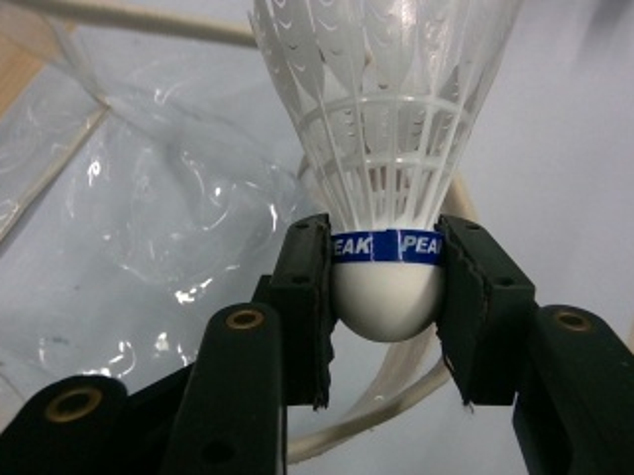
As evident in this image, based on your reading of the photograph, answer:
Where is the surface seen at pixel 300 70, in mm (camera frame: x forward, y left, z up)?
(84, 3, 33)

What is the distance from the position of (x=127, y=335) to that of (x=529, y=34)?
39.9 cm

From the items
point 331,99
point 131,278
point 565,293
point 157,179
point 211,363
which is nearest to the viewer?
point 211,363

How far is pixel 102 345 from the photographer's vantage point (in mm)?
300

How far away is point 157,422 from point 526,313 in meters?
0.062

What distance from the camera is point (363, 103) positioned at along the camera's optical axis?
82 mm

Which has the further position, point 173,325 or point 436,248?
point 173,325

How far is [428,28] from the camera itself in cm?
7.7

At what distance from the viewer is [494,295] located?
0.072m

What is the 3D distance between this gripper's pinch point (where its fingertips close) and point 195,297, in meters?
0.222

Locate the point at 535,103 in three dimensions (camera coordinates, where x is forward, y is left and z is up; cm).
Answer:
(33.5, -17.7, 10.8)

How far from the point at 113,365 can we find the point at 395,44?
290 mm

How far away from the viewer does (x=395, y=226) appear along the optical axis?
0.290 ft

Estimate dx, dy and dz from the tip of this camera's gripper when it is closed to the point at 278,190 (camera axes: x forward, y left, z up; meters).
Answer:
(0.212, 0.045, 0.042)

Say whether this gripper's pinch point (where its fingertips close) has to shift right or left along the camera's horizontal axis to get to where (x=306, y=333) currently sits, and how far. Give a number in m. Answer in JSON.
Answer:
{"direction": "left", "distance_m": 0.018}

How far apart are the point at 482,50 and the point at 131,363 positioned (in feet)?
0.956

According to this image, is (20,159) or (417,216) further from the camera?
(20,159)

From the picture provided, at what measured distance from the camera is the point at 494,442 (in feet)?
0.859

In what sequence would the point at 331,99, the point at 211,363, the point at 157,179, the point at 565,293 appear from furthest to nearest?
the point at 157,179, the point at 565,293, the point at 331,99, the point at 211,363

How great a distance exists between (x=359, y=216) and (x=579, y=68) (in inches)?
14.07

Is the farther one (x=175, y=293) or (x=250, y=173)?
(x=250, y=173)

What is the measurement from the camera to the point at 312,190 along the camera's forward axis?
12.60 inches

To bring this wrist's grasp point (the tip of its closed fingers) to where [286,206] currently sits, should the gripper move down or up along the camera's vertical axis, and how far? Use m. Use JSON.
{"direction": "up", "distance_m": 0.030}

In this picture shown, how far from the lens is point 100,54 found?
0.376m

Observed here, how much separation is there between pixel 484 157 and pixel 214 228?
0.211m

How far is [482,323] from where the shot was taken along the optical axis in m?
0.074

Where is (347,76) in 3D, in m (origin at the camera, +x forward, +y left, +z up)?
(0.081, -0.006, 0.031)
